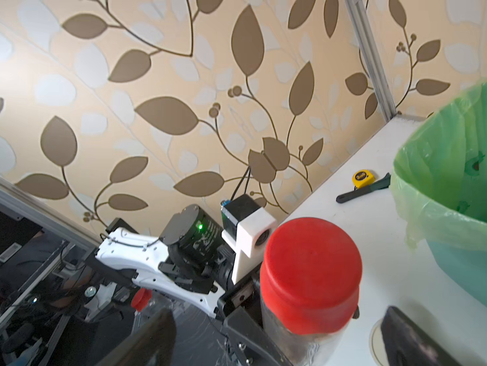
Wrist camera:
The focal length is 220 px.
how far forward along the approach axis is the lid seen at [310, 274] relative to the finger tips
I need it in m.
The fingertips would come level with the lid seen at [310, 274] after a forward move of 0.036 m.
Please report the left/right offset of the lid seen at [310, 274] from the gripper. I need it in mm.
The arm's lateral step to align the jaws with the lid seen at [310, 274] is 20 mm to the right.
